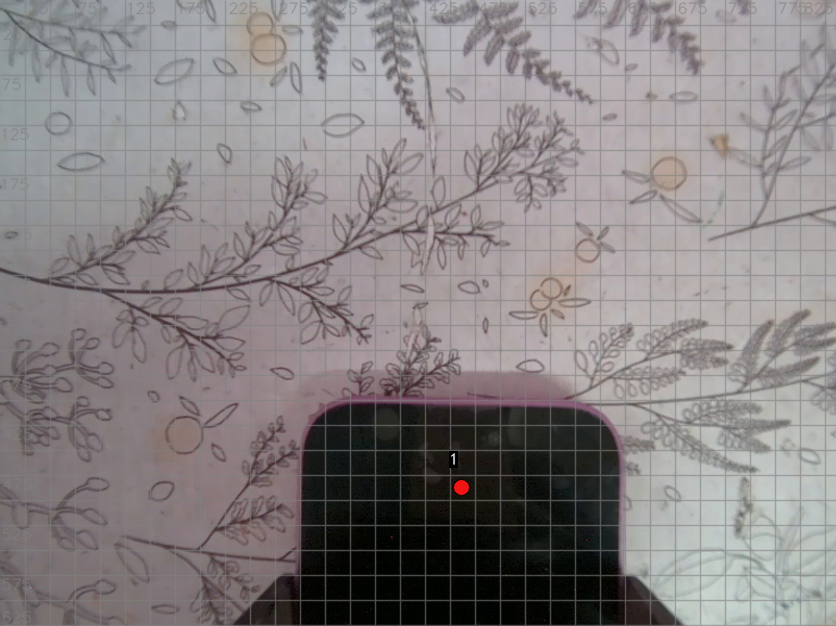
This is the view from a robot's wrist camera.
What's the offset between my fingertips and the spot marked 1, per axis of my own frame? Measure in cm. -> 0.1 right, 2.5 up and 0.7 forward
